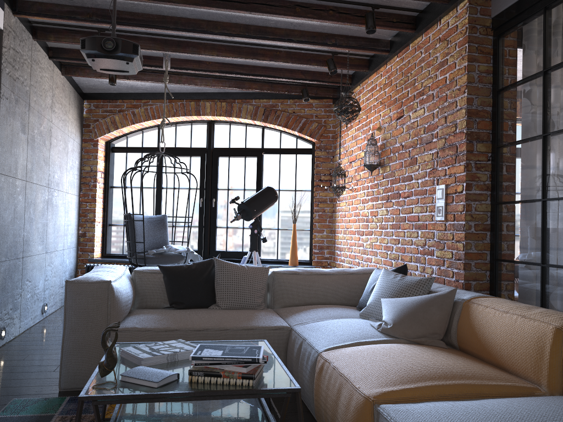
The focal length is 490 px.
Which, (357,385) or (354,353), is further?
(354,353)

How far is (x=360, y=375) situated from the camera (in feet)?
6.75

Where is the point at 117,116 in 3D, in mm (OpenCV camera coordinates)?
(-2165, -1285, 6431)

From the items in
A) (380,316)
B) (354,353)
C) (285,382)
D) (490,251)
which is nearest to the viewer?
(285,382)

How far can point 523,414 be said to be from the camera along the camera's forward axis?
1.58m

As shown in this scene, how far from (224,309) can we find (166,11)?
2442 mm

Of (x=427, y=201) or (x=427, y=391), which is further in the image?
(x=427, y=201)

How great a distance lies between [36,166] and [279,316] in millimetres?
2794

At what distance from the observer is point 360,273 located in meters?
4.00

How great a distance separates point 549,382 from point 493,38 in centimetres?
233

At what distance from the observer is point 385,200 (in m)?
4.54

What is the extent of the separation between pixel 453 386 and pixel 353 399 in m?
0.40

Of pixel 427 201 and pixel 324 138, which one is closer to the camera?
pixel 427 201

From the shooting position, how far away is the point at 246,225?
44246 millimetres

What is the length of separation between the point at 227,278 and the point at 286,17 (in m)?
2.04

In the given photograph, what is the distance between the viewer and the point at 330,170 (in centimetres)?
616

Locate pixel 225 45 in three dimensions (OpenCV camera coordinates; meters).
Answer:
(-0.53, -1.61, 4.66)

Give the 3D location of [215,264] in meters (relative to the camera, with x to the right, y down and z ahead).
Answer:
(-0.48, 0.36, 3.55)

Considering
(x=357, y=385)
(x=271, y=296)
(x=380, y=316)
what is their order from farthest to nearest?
(x=271, y=296) → (x=380, y=316) → (x=357, y=385)

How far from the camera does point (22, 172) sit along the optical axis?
4.18 metres

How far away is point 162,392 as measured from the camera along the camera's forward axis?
168 cm

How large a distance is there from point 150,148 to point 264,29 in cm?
307

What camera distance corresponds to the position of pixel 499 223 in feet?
10.5
